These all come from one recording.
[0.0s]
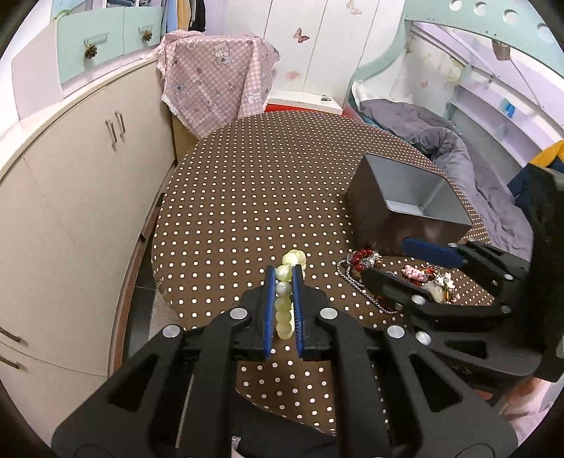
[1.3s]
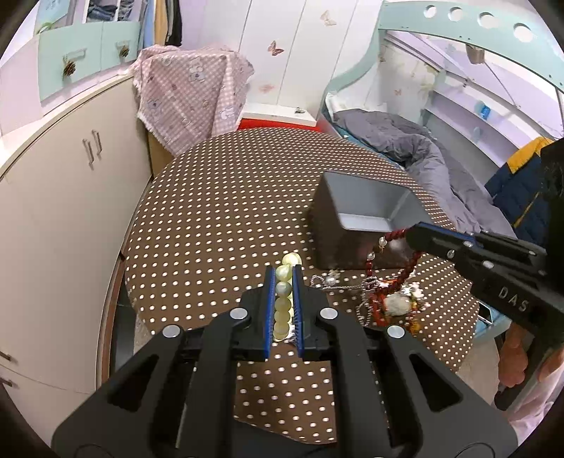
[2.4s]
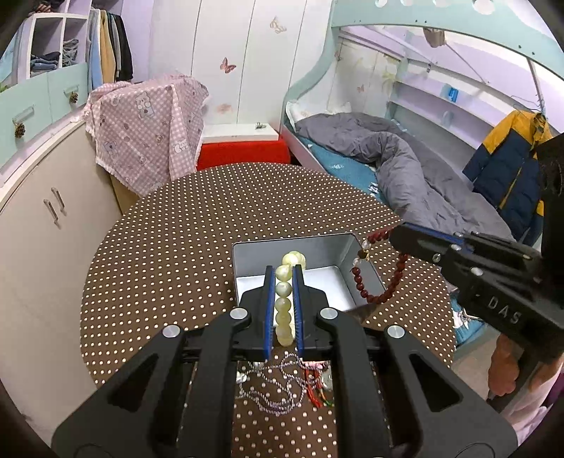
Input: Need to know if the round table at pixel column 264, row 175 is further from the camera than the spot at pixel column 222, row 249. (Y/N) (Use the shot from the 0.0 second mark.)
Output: Y
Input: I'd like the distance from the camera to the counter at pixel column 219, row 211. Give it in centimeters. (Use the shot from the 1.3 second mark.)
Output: 25.9 centimetres
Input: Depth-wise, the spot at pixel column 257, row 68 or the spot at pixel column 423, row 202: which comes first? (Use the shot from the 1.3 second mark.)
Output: the spot at pixel column 423, row 202
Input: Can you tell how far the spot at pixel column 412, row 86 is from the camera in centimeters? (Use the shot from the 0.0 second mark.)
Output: 146.9 centimetres
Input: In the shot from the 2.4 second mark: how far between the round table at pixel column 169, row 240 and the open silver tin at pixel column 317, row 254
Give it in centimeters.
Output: 20.9 centimetres
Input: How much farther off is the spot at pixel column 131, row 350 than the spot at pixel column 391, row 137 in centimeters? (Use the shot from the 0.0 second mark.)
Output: 16.9 centimetres
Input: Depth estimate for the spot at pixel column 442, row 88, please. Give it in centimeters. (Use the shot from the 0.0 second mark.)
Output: 142.2 centimetres
